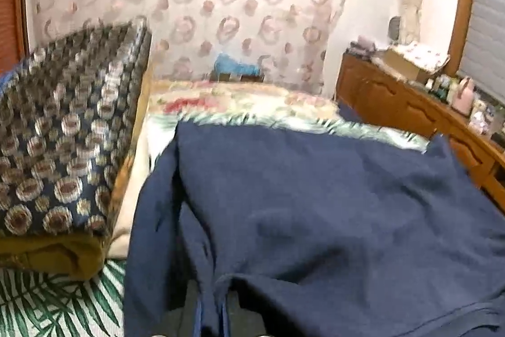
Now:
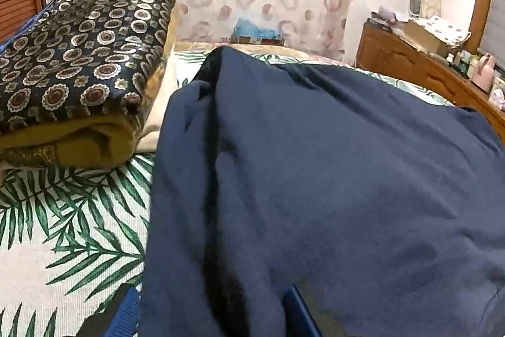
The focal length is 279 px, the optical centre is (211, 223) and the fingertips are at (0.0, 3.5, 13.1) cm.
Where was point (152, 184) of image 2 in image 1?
[124, 301]
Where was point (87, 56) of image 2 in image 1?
[50, 155]
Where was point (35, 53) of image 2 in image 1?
[0, 139]
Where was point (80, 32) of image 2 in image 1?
[45, 114]
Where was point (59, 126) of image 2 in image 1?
[28, 241]
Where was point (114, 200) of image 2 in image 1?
[89, 316]
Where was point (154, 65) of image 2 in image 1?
[120, 161]
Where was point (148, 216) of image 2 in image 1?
[122, 336]
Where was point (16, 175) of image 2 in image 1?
out of view
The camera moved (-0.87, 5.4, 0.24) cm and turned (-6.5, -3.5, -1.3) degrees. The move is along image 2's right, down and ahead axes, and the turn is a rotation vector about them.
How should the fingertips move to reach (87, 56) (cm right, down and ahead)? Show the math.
Match in image 1: (50, 155)
Lens distortion: too large to triangulate
Depth ≈ 15.8 cm
Right of the camera ≈ -8.8 cm
Down from the camera ≈ -11.9 cm
Offset = (right, down, depth) − fingertips = (-8.8, -11.9, 15.8) − (0.0, 3.5, 13.1) = (-8.8, -15.4, 2.7) cm
Is that point where the fingertips would close? no
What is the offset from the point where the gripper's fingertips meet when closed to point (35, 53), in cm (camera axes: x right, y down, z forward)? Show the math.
Match in image 1: (0, 139)
Lens distortion: too large to triangulate
Depth ≈ 16.9 cm
Right of the camera ≈ -15.1 cm
Down from the camera ≈ -14.5 cm
Offset = (right, down, depth) − fingertips = (-15.1, -14.5, 16.9) − (0.0, 3.5, 13.1) = (-15.1, -18.0, 3.8) cm
Is that point where the fingertips would close? no
